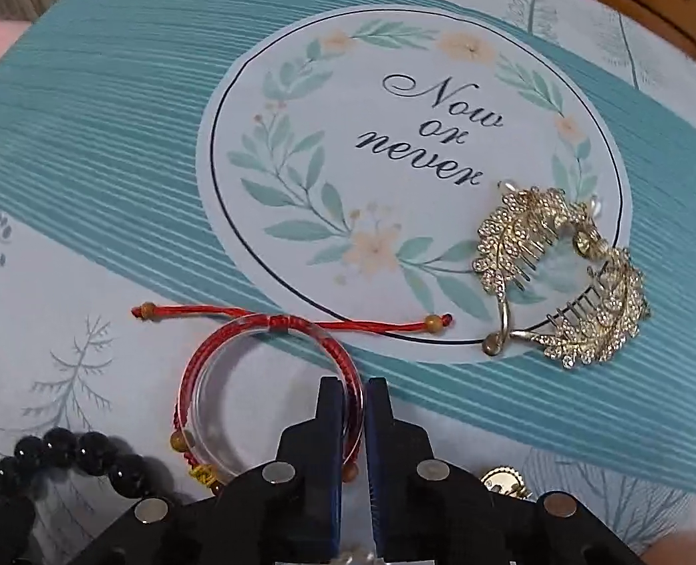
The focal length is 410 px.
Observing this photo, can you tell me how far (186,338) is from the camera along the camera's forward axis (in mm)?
134

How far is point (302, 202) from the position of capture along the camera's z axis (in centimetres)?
15.4

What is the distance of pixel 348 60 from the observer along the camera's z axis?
0.603 ft

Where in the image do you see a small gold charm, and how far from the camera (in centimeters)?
[503,479], 11.6 centimeters

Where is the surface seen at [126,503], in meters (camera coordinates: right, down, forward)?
(-0.077, 0.077, 0.112)

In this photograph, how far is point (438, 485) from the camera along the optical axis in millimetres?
72

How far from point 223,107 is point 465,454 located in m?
0.175

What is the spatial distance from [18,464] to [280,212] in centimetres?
14.4

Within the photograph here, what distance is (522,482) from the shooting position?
0.117 m

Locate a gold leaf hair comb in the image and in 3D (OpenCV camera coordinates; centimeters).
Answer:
[556, 268], at (8.3, -0.6, 14.8)

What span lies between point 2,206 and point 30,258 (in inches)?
1.84

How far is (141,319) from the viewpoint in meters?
0.136

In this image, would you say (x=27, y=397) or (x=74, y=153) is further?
(x=74, y=153)

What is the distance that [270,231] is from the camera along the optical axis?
14.9cm

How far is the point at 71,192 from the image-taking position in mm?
154

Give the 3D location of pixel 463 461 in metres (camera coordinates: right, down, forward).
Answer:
(0.038, 0.059, 0.122)

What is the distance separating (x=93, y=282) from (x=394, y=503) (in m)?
0.137

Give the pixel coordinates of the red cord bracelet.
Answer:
(223, 360)

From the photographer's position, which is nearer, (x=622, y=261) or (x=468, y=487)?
(x=468, y=487)
